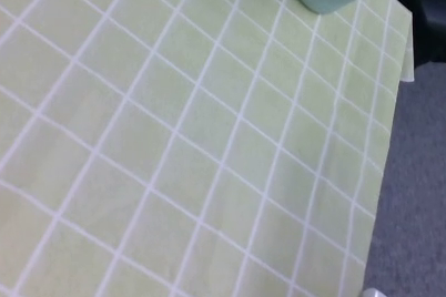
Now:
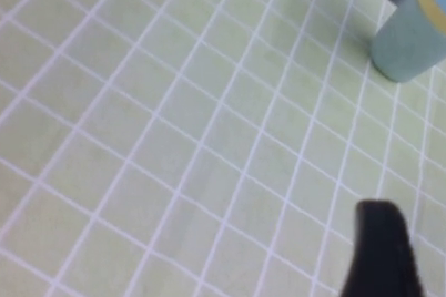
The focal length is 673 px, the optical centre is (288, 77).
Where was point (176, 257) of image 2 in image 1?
[28, 188]
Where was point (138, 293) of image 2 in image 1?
out of view
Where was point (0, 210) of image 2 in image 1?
out of view
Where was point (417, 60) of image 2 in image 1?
out of view
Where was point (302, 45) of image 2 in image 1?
out of view
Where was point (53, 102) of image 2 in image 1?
out of view
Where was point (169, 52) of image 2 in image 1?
out of view
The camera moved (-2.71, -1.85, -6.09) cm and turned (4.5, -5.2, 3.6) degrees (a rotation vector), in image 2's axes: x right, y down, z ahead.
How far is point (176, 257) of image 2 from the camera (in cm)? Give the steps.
Same point in image 1: (28, 188)
Lens distortion: small
With the camera's turn undone = (28, 188) rotated by (-4.5, 5.2, -3.6) degrees = (101, 253)
Parallax in x = 101 - 176 = -75 px
Pixels from centre = 101 - 288 = -187 px
Depth = (focal length × move right - pixels from centre × move ahead) / parallax = (673 × (-2.71) - (-187) × (-6.09)) / (-75) = (-1823.83 - 1138.83) / (-75) = -2962.66 / (-75) = 39.5 cm
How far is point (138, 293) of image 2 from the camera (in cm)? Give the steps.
Same point in image 1: out of view, so can't triangulate
Depth by eye ≈ 37.2 cm
